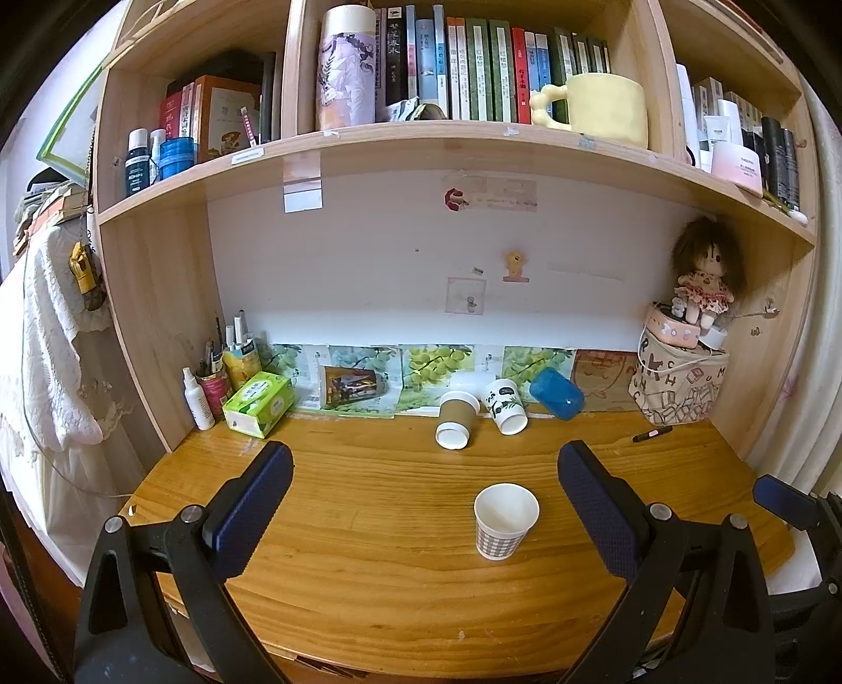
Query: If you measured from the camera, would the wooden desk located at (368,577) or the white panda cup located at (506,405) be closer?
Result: It looks like the wooden desk is nearer.
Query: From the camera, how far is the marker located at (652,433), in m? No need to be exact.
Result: 0.49 meters or so.
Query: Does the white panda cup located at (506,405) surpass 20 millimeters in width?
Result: Yes.
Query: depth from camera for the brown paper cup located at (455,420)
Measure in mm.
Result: The depth is 504 millimeters.
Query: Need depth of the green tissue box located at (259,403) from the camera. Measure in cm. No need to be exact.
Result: About 53 centimeters.
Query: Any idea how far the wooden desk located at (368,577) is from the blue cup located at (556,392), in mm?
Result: I'd say 458 millimeters.
